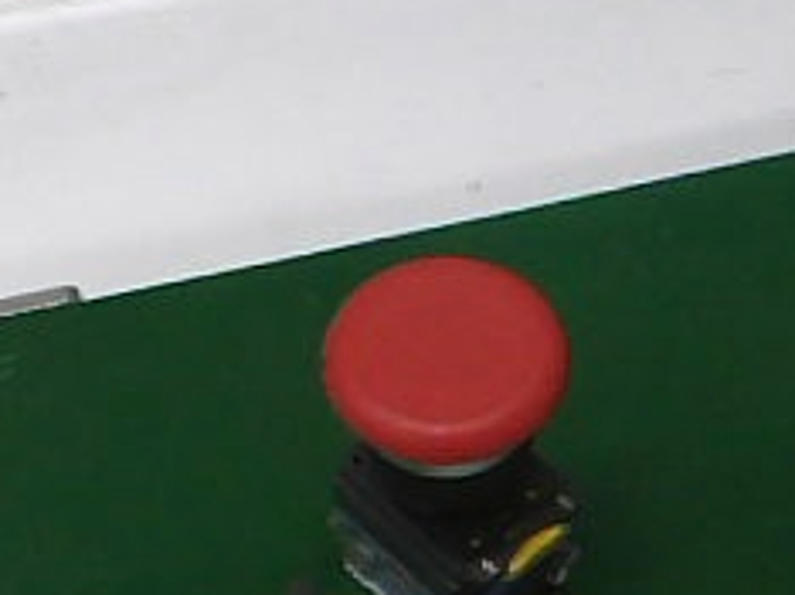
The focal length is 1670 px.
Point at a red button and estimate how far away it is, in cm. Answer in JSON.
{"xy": [450, 358], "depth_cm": 26.3}
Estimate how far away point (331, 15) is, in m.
0.517
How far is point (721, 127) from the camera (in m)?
0.472
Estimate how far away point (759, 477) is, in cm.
32.6
